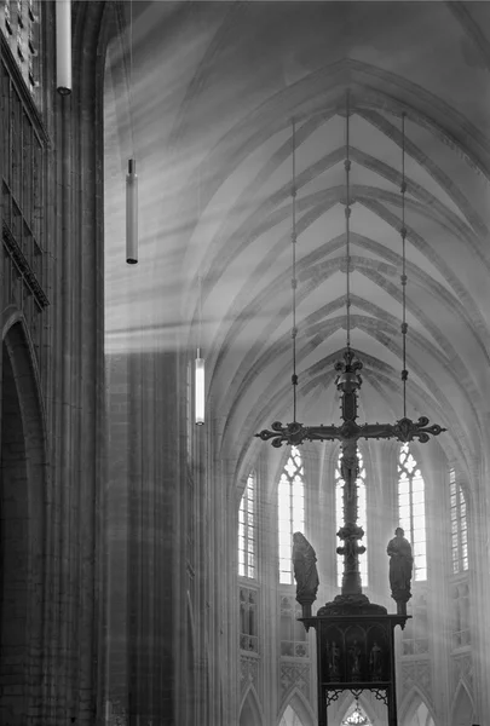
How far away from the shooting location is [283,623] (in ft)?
144

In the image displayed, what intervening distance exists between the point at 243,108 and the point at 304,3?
2690 millimetres

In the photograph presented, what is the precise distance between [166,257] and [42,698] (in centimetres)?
1151

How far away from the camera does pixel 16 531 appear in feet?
48.6

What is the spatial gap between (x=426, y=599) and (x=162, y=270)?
21.6 m

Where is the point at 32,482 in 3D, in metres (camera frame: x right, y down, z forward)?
(-1.98, 1.11, 14.94)

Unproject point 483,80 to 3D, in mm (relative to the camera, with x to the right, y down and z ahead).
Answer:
(3815, -4521, 25656)

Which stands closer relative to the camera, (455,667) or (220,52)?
(220,52)

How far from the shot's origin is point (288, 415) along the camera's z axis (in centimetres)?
4316

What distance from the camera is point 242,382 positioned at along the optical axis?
3744 centimetres

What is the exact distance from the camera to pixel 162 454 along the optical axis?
23.8 metres

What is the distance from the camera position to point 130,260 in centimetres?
1275

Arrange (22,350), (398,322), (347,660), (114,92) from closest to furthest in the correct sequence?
(22,350) < (114,92) < (347,660) < (398,322)

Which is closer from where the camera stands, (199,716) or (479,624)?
(199,716)

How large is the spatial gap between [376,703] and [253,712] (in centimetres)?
355

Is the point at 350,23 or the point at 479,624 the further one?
the point at 479,624

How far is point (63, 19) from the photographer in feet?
30.2

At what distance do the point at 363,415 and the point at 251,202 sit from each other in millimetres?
15689

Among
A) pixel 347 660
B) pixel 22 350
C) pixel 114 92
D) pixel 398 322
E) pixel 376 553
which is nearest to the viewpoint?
pixel 22 350

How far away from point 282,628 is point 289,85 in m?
20.6

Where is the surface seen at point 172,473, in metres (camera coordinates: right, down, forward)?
(-1.10, 1.67, 24.22)

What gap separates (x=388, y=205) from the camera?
3180cm

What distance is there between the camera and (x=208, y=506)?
3506 cm
